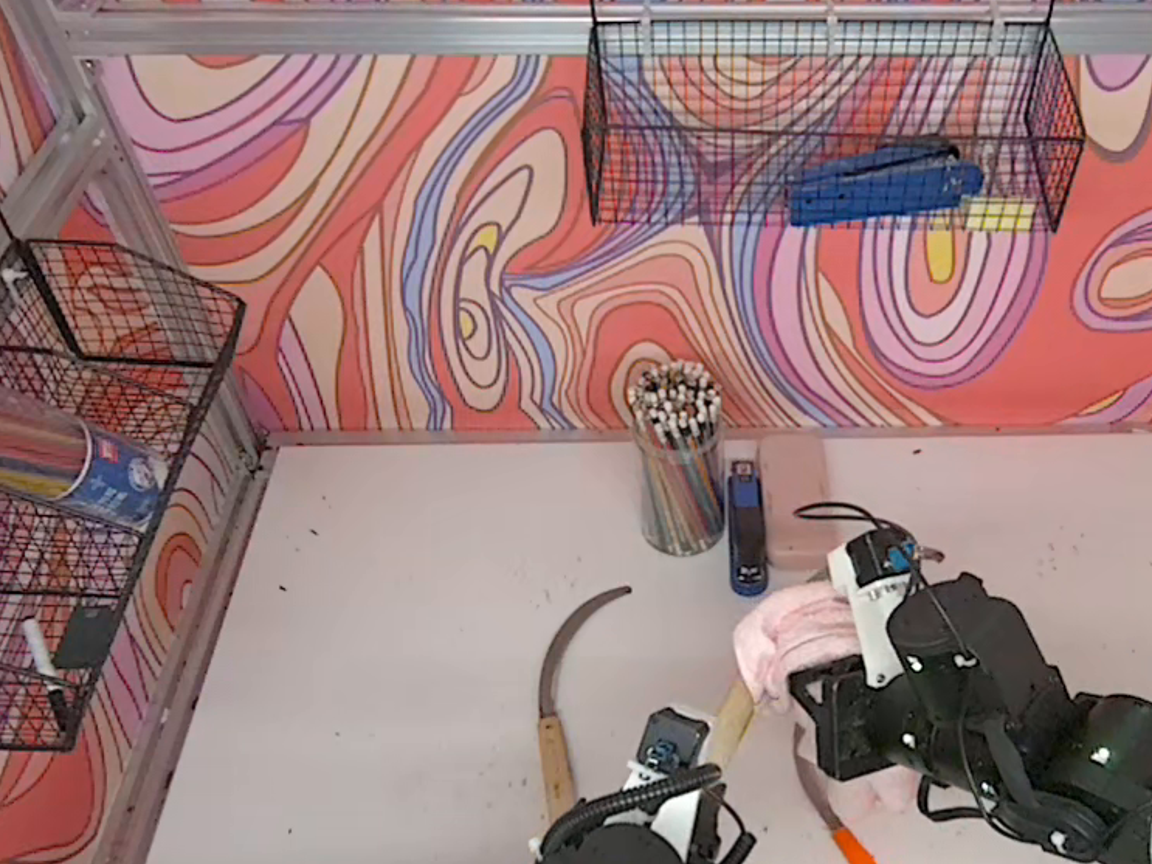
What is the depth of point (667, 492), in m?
1.066
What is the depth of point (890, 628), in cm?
60.5
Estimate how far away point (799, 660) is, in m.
0.753
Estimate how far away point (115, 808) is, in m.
1.010
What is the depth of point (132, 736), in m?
1.045
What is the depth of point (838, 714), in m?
0.674
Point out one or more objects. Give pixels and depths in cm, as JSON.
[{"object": "blue stapler", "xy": [746, 492], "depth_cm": 114.0}, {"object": "blue cap pencil tube", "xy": [124, 480], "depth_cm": 77.5}, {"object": "cup of coloured pencils", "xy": [681, 484], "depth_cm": 105.1}]
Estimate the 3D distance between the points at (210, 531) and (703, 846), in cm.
78.1
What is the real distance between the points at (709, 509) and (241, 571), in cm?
46.7
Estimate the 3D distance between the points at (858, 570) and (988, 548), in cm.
47.2
